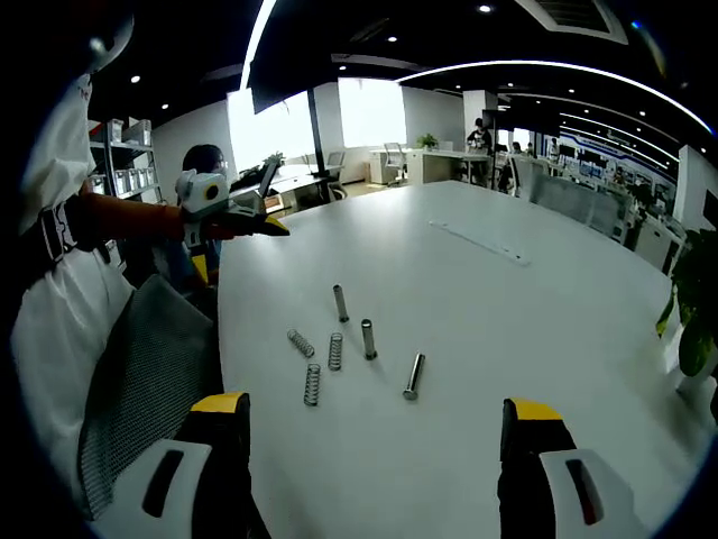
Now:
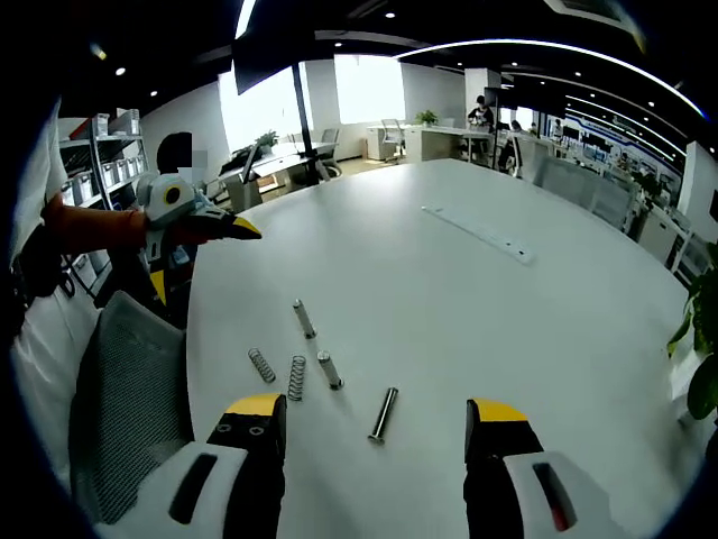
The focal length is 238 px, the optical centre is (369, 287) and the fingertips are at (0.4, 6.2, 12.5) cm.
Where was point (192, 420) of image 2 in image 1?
[224, 386]
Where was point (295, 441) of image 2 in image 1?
[335, 404]
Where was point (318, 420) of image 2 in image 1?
[356, 385]
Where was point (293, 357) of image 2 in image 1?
[331, 334]
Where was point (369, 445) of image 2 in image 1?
[404, 400]
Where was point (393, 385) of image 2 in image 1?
[420, 352]
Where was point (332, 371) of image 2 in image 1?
[370, 340]
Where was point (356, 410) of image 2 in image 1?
[389, 376]
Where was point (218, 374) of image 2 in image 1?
[255, 352]
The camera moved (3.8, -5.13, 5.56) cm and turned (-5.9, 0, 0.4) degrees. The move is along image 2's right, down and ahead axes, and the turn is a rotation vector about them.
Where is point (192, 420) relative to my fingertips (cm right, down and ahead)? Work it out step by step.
In image 1: (224, 386)
Lens distortion: too large to triangulate
Estimated depth ~ 19.9 cm
Right of the camera ~ -21.9 cm
Down from the camera ~ 16.5 cm
From the fingertips = (right, down, depth) - fingertips = (-21.9, 16.5, 19.9) - (0.4, 6.2, 12.5) = (-22.3, 10.3, 7.4) cm
Between the fingers? no
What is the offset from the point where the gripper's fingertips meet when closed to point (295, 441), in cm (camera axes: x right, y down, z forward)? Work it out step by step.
In image 1: (335, 404)
Lens distortion: too large to triangulate
Estimated depth ~ 19.2 cm
Right of the camera ~ -7.3 cm
Down from the camera ~ 15.3 cm
From the fingertips = (right, down, depth) - fingertips = (-7.3, 15.3, 19.2) - (0.4, 6.2, 12.5) = (-7.7, 9.1, 6.7) cm
Between the fingers? no
